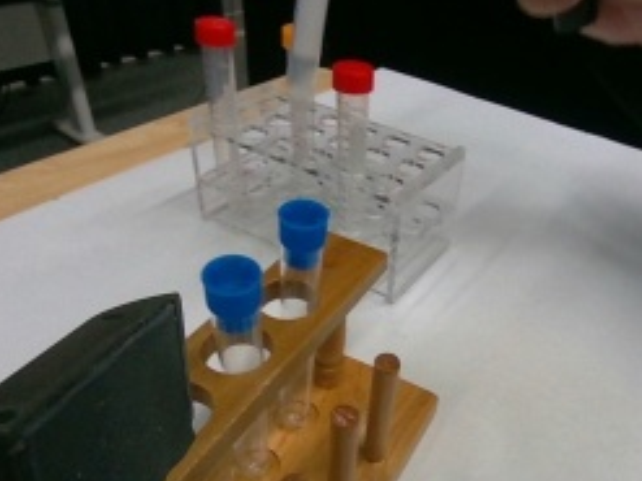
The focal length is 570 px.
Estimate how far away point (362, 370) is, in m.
0.275
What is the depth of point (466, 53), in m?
1.108
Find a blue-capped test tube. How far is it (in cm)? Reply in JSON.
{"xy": [232, 274], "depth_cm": 15.8}
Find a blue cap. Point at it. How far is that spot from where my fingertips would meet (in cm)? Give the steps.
Where the fingertips would meet: pixel (457, 329), depth ~ 11.2 cm
Blue cap: pixel (302, 211), depth ~ 18.6 cm
Forward = object depth - fingertip depth = 18.6 - 11.2 = 7.4 cm
Right of the fingertips ~ -4.4 cm
Down from the fingertips ~ -3.4 cm
Total distance = sqrt(forward**2 + right**2 + down**2) = sqrt(7.4**2 + (-4.4)**2 + (-3.4)**2) = 9.3 cm
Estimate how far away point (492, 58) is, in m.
1.065
